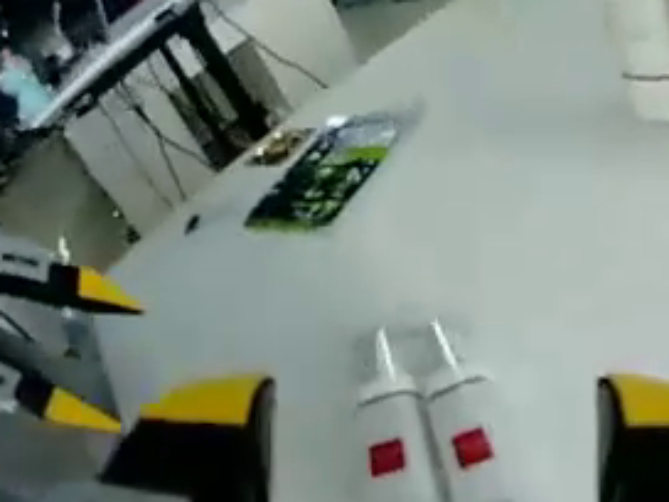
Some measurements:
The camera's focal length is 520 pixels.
Give me the range from the camera to point column 628, row 60. (in millimeters) -> 256 mm
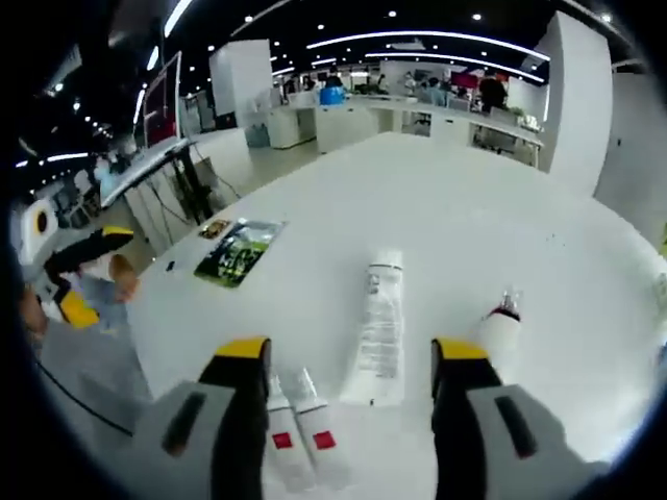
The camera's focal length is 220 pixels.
Give me the range from the camera to the long white tube at column 380, row 328. (in millimeters) -> 200 mm
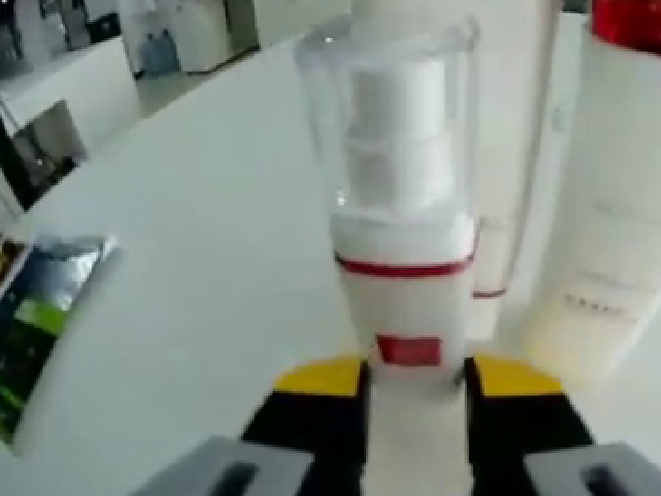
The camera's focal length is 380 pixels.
Give me the range from the camera to point column 191, row 149. (in millimeters) -> 310 mm
